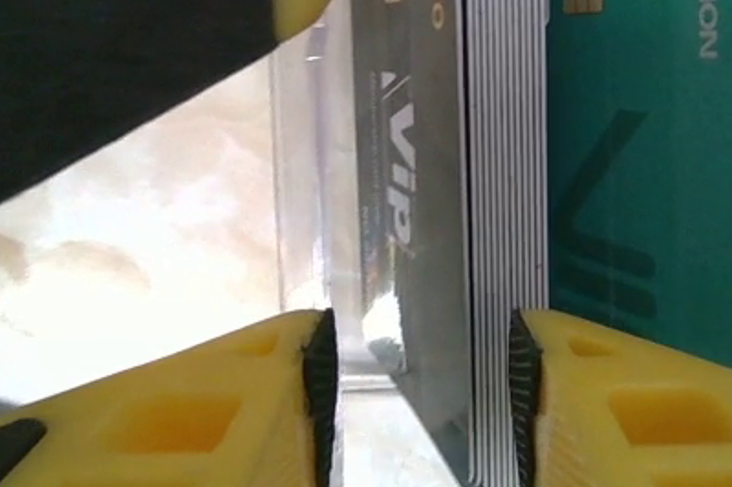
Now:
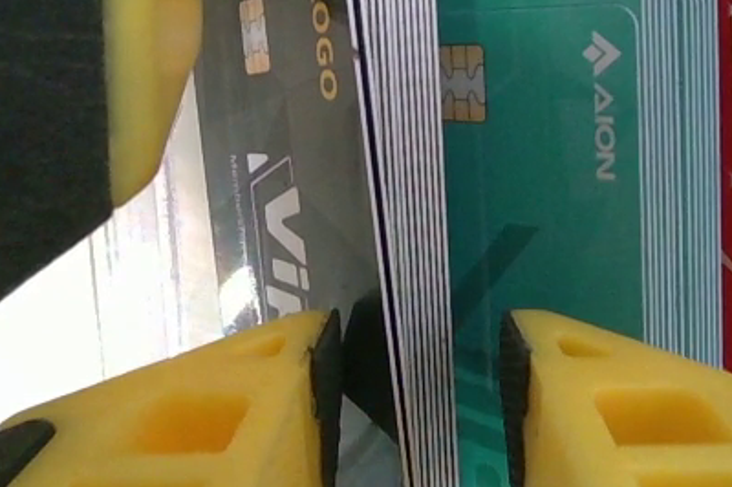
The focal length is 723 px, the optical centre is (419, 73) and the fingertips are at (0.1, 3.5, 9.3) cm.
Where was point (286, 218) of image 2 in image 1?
[404, 129]
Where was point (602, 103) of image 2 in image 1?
[707, 19]
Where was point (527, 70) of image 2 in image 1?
out of view
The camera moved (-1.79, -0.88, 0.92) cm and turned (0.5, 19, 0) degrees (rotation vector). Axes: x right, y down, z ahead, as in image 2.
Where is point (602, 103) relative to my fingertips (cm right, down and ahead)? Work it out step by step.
In image 1: (707, 19)
Lens distortion: small
Without the rotation = (707, 19) rotated by (-0.5, -19, 0) degrees = (453, 29)
Parallax in x = 453 - 602 = -149 px
Pixels from centre = 453 - 419 = 34 px
Depth = (focal length × move right - pixels from centre × move ahead) / parallax = (723 × (-1.79) - 34 × 0.92) / (-149) = (-1294.17 - 31.28) / (-149) = -1325.45 / (-149) = 8.9 cm
Right of the camera = (x - centre x) × depth / focal length = (602 - 419) × 8.9 / 723 = 2.3 cm
Down from the camera = (y - centre y) × depth / focal length = (103 - 73) × 8.9 / 723 = 0.4 cm
From the fingertips = (right, down, depth) - fingertips = (2.3, 0.4, 8.9) - (0.1, 3.5, 9.3) = (2.2, -3.1, -0.4) cm
Between the fingers? no
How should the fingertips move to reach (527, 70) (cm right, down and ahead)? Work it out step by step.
In image 1: out of view, so can't triangulate
Estimated depth ≈ 9.7 cm
Right of the camera = (x - centre x) × depth / focal length = (527 - 419) × 9.7 / 723 = 1.4 cm
Down from the camera = (y - centre y) × depth / focal length = (70 - 73) × 9.7 / 723 = 0.0 cm
From the fingertips = (right, down, depth) - fingertips = (1.4, 0.0, 9.7) - (0.1, 3.5, 9.3) = (1.3, -3.5, 0.4) cm
Between the fingers? no
